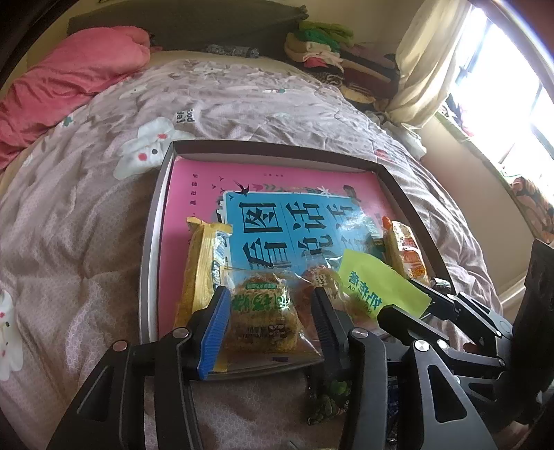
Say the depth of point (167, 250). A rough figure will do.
approx. 16 centimeters

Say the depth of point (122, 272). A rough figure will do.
approx. 13 centimeters

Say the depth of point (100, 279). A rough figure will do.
approx. 12 centimeters

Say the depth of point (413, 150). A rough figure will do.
approx. 112 centimeters

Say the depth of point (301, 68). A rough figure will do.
approx. 122 centimeters

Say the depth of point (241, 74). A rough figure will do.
approx. 57 centimeters

